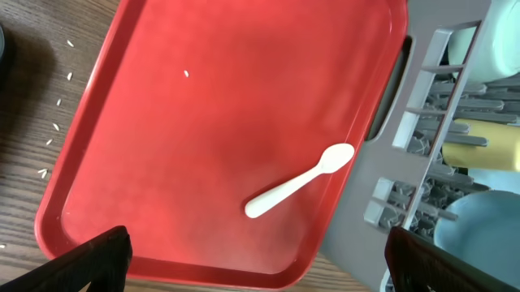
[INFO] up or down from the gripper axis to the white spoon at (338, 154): Down.
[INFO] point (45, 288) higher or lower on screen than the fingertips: Lower.
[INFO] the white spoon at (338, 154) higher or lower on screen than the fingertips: Higher.
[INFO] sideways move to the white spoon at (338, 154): Right 9.8 cm.
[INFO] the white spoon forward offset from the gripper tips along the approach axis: 22.3 cm.
